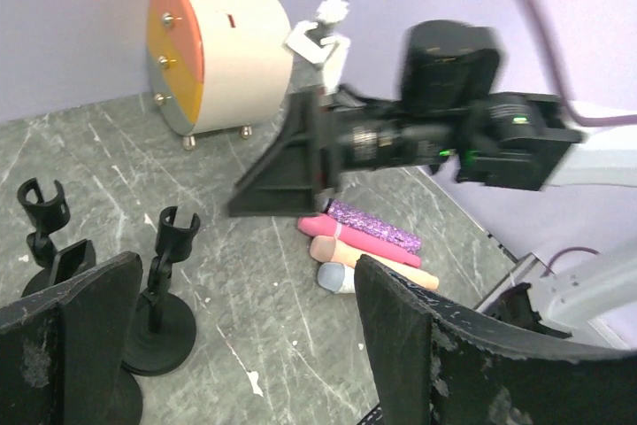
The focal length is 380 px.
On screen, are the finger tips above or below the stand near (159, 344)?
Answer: Above.
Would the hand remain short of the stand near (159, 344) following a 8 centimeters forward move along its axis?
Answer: Yep.
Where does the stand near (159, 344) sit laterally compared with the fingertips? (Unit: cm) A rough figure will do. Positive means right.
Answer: -13
